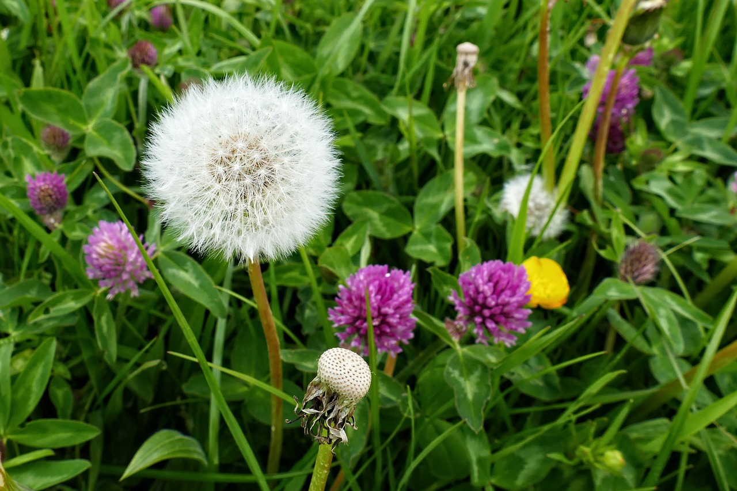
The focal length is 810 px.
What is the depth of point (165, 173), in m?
0.21
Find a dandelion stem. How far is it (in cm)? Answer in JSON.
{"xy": [273, 364], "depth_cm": 22.6}
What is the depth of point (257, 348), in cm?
26.3
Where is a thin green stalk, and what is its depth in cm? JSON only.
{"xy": [198, 355], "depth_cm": 20.0}
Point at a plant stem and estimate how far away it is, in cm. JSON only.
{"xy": [218, 375], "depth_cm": 25.0}
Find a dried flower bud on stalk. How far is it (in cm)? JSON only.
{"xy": [334, 396], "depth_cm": 17.3}
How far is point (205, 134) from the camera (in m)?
0.21
